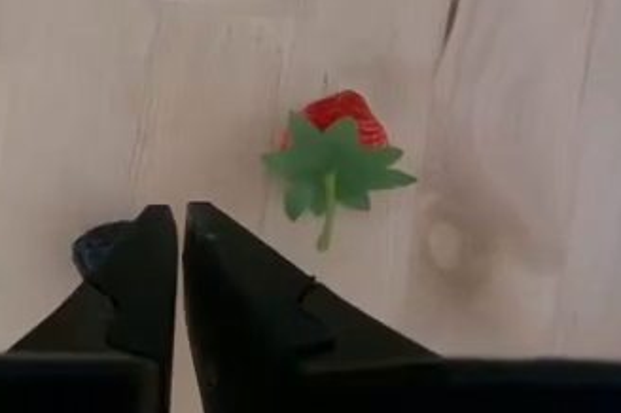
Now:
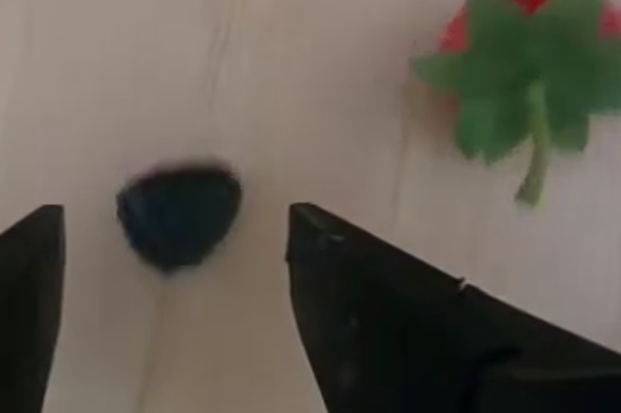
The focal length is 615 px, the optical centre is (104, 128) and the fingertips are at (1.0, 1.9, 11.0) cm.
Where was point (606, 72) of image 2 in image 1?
[369, 168]
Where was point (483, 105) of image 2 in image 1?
[303, 183]
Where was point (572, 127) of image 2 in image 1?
[356, 199]
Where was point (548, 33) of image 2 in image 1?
[332, 144]
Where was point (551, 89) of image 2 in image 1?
[339, 176]
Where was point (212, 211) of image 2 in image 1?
[137, 252]
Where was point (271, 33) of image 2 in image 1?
[176, 127]
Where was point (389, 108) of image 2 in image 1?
[254, 180]
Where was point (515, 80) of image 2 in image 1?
[325, 165]
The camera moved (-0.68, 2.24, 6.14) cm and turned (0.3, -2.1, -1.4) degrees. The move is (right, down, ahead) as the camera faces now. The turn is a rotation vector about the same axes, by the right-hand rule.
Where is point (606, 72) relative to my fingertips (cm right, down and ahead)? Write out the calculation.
Same point in image 1: (369, 168)
Lens distortion: small
Corrected for the turn = (369, 168) rotated by (-0.3, 2.1, 1.4) degrees = (395, 179)
Shift in x = 395 - 606 = -211 px
Pixels from centre = 395 - 104 = 291 px
Depth = (focal length · move right - pixels from centre · move ahead) / shift = (615 · (-0.68) - 291 · 6.14) / (-211) = (-418.2 - 1786.74) / (-211) = -2204.94 / (-211) = 10.4 cm
Right of the camera = (x - centre x) · depth / focal length = (606 - 104) · 10.4 / 615 = 8.5 cm
Down from the camera = (y - centre y) · depth / focal length = (72 - 128) · 10.4 / 615 = -0.9 cm
Offset = (right, down, depth) - fingertips = (8.5, -0.9, 10.4) - (1.0, 1.9, 11.0) = (7.5, -2.8, -0.6) cm
Would closing now pinch that exact spot? no
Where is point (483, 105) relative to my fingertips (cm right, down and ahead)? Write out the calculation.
Same point in image 1: (303, 183)
Lens distortion: small
Corrected for the turn = (303, 183) rotated by (-0.3, 2.1, 1.4) degrees = (327, 192)
Shift in x = 327 - 483 = -156 px
Pixels from centre = 327 - 104 = 223 px
Depth = (focal length · move right - pixels from centre · move ahead) / shift = (615 · (-0.68) - 223 · 6.14) / (-156) = (-418.2 - 1369.22) / (-156) = -1787.42 / (-156) = 11.5 cm
Right of the camera = (x - centre x) · depth / focal length = (483 - 104) · 11.5 / 615 = 7.1 cm
Down from the camera = (y - centre y) · depth / focal length = (105 - 128) · 11.5 / 615 = -0.4 cm
Offset = (right, down, depth) - fingertips = (7.1, -0.4, 11.5) - (1.0, 1.9, 11.0) = (6.1, -2.3, 0.5) cm
Would closing now pinch that exact spot? no
